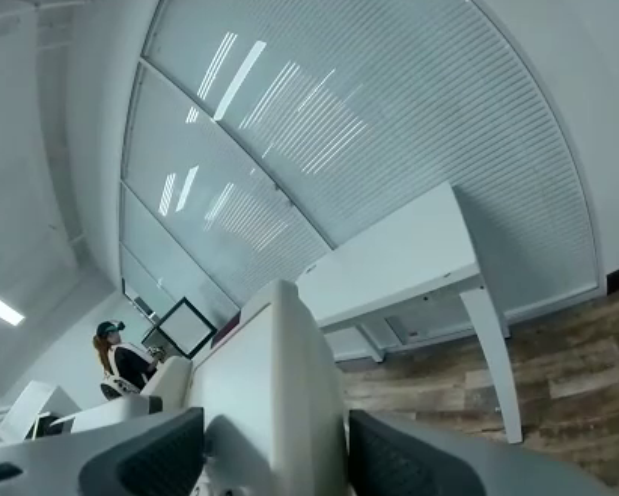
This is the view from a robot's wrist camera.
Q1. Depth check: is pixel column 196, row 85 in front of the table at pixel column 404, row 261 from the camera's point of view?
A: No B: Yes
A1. A: No

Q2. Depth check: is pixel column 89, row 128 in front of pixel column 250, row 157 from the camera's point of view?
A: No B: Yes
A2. A: No

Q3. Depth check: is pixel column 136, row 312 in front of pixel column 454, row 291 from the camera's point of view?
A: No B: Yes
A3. A: No

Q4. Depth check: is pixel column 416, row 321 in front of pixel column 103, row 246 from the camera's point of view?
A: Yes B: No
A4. A: Yes

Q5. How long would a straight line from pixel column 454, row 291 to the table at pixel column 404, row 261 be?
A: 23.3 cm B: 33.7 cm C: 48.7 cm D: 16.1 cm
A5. D: 16.1 cm

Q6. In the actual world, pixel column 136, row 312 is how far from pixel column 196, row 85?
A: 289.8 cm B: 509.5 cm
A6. B: 509.5 cm

